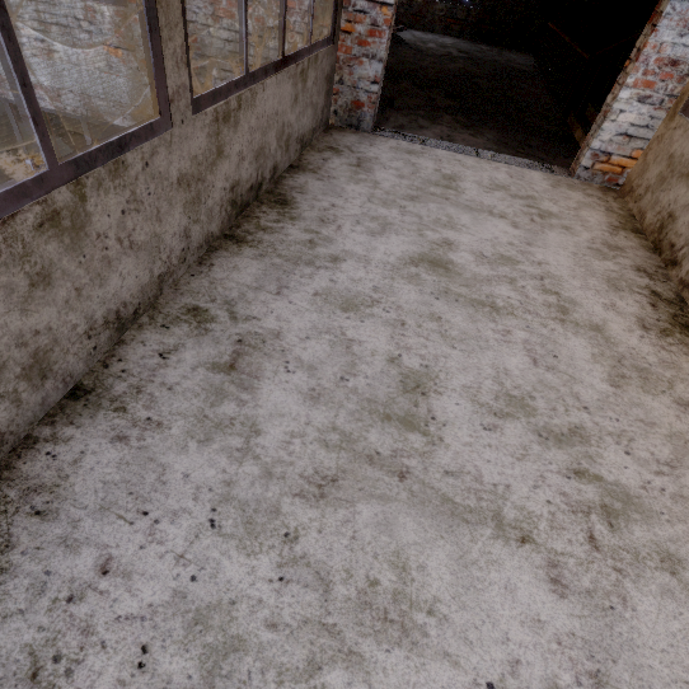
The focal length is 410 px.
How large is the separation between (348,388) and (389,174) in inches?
115

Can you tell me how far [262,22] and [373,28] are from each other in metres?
1.23

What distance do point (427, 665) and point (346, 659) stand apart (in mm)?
263

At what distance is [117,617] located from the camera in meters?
1.21

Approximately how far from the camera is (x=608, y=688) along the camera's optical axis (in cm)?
131

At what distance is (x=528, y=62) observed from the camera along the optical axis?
1084cm

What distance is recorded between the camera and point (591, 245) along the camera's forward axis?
3696mm

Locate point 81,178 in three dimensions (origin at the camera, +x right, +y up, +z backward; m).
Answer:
(-1.03, 0.65, -1.58)

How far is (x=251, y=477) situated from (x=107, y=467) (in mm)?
572

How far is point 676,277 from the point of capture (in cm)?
342

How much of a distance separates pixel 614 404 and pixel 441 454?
1120mm

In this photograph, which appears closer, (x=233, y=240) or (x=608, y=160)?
(x=233, y=240)

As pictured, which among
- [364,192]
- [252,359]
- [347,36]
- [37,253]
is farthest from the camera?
[347,36]

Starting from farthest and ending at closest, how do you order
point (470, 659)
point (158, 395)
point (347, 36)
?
point (347, 36) > point (158, 395) > point (470, 659)

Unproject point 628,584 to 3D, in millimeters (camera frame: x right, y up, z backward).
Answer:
(1083, -921, -1571)

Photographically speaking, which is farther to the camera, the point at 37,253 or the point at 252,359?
the point at 252,359

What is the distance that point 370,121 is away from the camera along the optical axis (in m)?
4.99

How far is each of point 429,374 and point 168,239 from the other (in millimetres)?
1638

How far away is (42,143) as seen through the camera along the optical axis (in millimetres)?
1384

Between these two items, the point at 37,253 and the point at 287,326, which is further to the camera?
the point at 287,326

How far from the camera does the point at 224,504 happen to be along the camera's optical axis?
153cm

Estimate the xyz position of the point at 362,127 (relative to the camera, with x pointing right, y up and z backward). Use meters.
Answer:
(0.20, 2.60, -5.06)

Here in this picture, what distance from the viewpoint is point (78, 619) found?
1.19 meters
